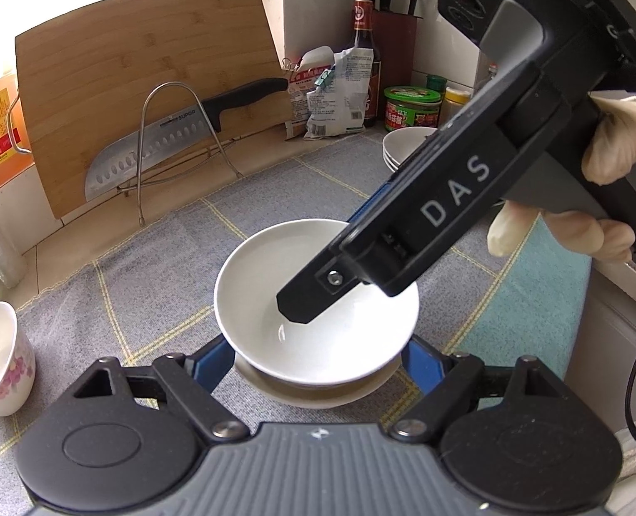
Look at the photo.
I want to know how far point (x=269, y=168) is from the camera. Give it in centimetres.
About 40.5 centimetres.
How distant is point (x=86, y=144) from point (x=269, y=168) (centimetres)?
Roughly 24.1 centimetres in a straight line.
What's the distance from my viewpoint to point (x=224, y=370) (centimetres)?
Point (x=224, y=370) sits about 12.4 centimetres away.
